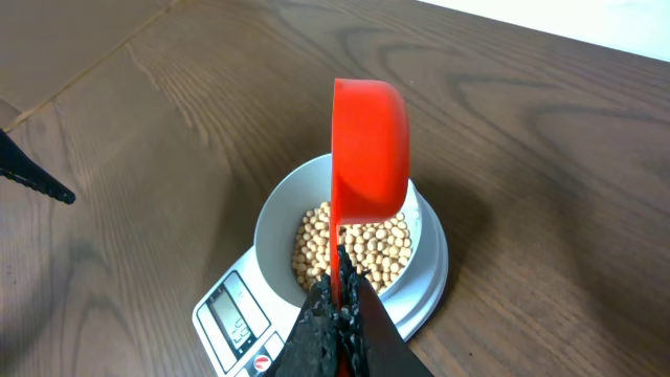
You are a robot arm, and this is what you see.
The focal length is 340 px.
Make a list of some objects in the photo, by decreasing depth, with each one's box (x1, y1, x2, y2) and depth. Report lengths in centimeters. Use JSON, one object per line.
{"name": "white digital kitchen scale", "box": [193, 193, 448, 377], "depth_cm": 28.6}
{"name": "white bowl", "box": [254, 154, 422, 307], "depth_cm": 27.2}

